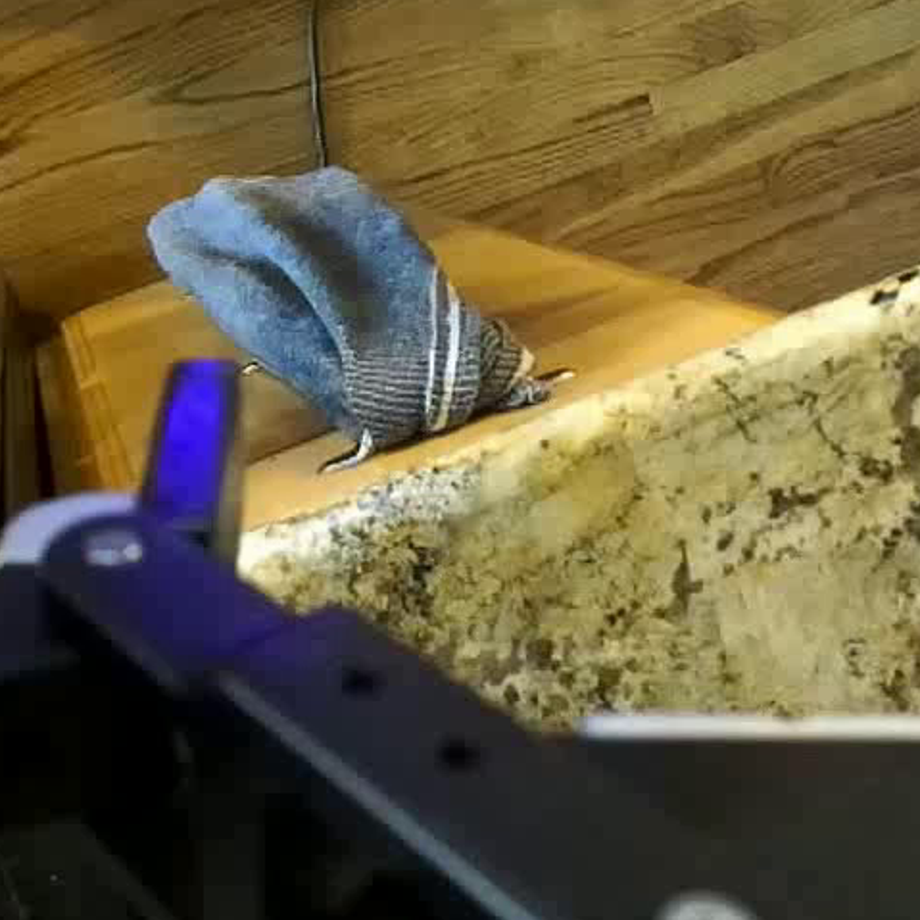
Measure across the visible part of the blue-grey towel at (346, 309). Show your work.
Actual span ≈ 10.6 cm
Opposite edges: (276, 377), (419, 239)
Span in pixels = sqrt((419 - 276)^2 + (377 - 239)^2) = 199 px
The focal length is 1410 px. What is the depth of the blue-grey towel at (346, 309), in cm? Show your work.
Depth = focal length * actual span / span in pixels = 1410 * 10.6 / 199 = 75.1 cm
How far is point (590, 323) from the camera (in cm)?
73.7
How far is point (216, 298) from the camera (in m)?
0.864
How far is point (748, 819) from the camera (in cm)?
8.8
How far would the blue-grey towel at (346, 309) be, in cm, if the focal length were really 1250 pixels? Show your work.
Depth = focal length * actual span / span in pixels = 1250 * 10.6 / 199 = 66.6 cm
